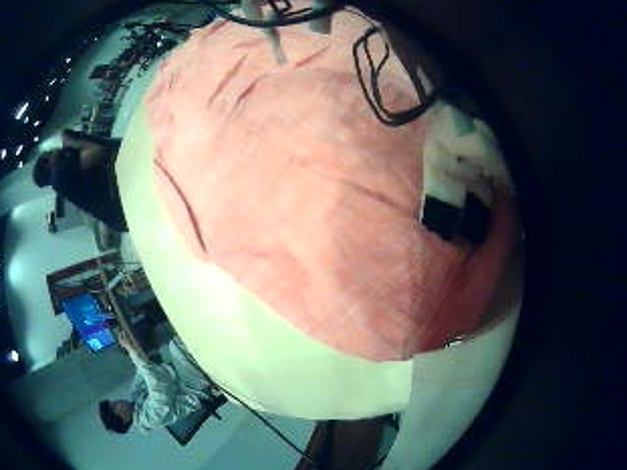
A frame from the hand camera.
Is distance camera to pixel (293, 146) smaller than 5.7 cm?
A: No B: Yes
A: No
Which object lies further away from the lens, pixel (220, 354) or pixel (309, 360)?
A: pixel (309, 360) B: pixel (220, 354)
B: pixel (220, 354)
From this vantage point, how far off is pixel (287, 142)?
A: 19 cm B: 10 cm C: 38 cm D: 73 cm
B: 10 cm
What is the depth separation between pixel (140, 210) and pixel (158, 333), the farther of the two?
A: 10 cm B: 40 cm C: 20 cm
B: 40 cm
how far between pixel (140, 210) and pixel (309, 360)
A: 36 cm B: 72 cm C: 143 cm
A: 36 cm
